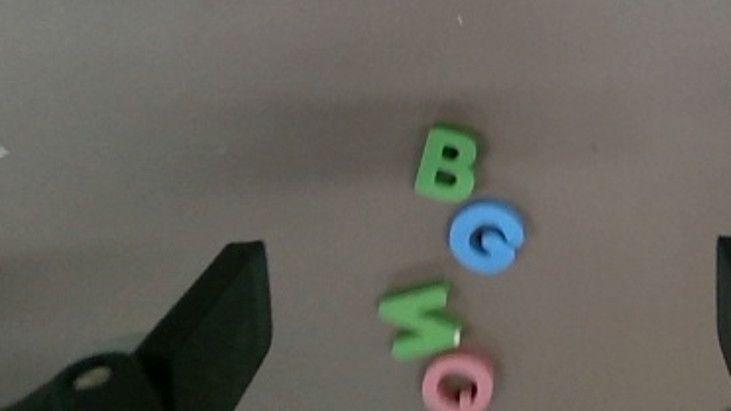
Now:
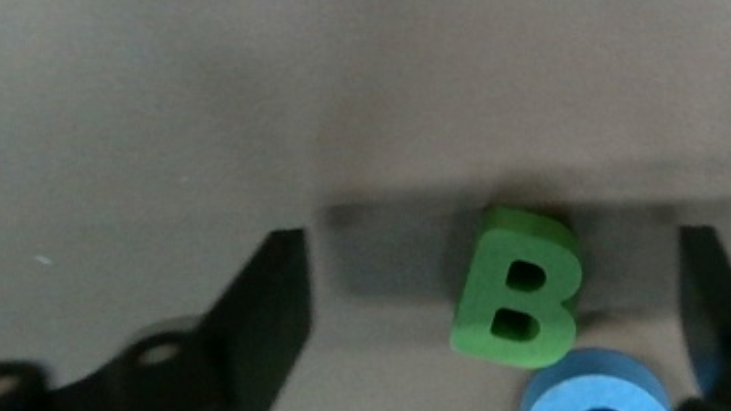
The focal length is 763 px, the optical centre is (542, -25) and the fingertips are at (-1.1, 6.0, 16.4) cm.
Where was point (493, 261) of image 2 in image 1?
[435, 145]
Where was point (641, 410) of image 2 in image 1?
[506, 227]
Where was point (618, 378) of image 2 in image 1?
[495, 206]
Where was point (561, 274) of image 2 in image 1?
[466, 152]
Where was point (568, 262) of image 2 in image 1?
[470, 146]
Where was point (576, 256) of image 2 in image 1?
[474, 143]
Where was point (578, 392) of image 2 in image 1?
[475, 216]
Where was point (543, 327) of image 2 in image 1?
[459, 179]
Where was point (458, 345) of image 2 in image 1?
[419, 190]
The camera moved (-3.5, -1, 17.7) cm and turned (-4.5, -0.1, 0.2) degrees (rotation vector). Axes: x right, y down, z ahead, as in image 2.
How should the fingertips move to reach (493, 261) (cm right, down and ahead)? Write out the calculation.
Same point in image 1: (435, 145)
Lens distortion: small
Without the rotation = (435, 145) rotated by (4.5, 0.1, -0.2) degrees = (438, 83)
Shift in y = 83 − 261 = -178 px
Pixels from centre = 83 − (-25) = 108 px
Depth = (focal length × move down − pixels from centre × move ahead) / shift = (763 × (-1) − 108 × 17.7) / (-178) = (-763 − 1911.6) / (-178) = -2674.6 / (-178) = 15.0 cm
Right of the camera = (x − centre x) × depth / focal length = (493 − 542) × 15.0 / 763 = -1.0 cm
Down from the camera = (y − centre y) × depth / focal length = (261 − (-25)) × 15.0 / 763 = 5.6 cm
Offset = (right, down, depth) − fingertips = (-1.0, 5.6, 15.0) − (-1.1, 6.0, 16.4) = (0.1, -0.4, -1.4) cm
Between the fingers? yes
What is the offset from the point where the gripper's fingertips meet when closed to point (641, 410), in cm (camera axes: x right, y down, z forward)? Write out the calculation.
Same point in image 1: (506, 227)
Lens distortion: small
Without the rotation = (506, 227) rotated by (4.5, 0.1, -0.2) degrees = (509, 162)
Shift in y = 162 − 410 = -248 px
Pixels from centre = 162 − (-25) = 187 px
Depth = (focal length × move down − pixels from centre × move ahead) / shift = (763 × (-1) − 187 × 17.7) / (-248) = (-763 − 3309.9) / (-248) = -4072.9 / (-248) = 16.4 cm
Right of the camera = (x − centre x) × depth / focal length = (641 − 542) × 16.4 / 763 = 2.1 cm
Down from the camera = (y − centre y) × depth / focal length = (410 − (-25)) × 16.4 / 763 = 9.3 cm
Offset = (right, down, depth) − fingertips = (2.1, 9.3, 16.4) − (-1.1, 6.0, 16.4) = (3.2, 3.3, 0.0) cm
Between the fingers? no
